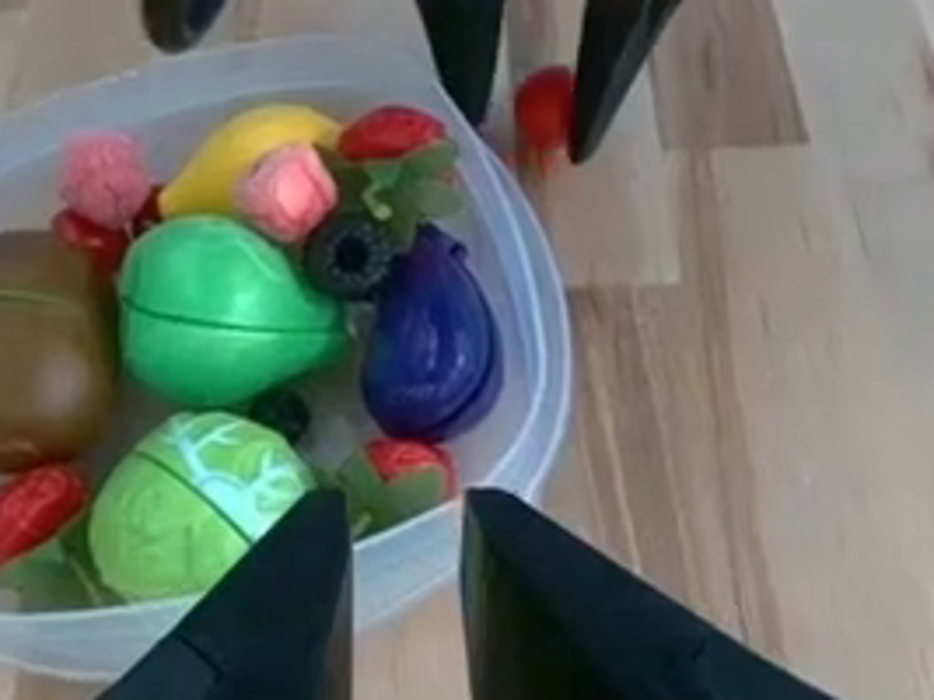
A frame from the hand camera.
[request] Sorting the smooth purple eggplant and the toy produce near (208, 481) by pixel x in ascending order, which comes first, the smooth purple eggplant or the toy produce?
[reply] the toy produce
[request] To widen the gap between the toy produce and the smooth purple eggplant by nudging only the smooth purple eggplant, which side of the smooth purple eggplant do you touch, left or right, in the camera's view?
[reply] left
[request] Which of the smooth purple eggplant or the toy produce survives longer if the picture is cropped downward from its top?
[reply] the toy produce
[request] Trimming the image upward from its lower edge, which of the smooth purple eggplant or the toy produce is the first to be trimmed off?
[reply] the toy produce
